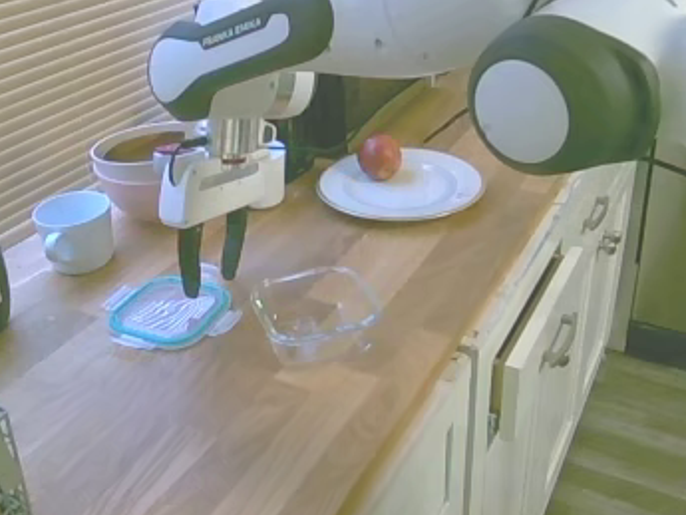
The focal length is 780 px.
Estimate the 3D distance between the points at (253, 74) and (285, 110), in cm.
13.8
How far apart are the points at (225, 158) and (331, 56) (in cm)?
29.4
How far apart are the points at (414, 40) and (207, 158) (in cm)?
34.5
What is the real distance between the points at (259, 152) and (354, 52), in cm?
34.7
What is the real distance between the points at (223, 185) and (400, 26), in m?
0.380
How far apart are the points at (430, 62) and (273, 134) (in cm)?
38.5
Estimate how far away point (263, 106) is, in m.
0.801
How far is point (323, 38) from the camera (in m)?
0.630
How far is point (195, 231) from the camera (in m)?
0.901
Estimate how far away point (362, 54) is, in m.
0.634
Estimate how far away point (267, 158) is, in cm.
99.7
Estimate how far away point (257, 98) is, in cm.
78.8
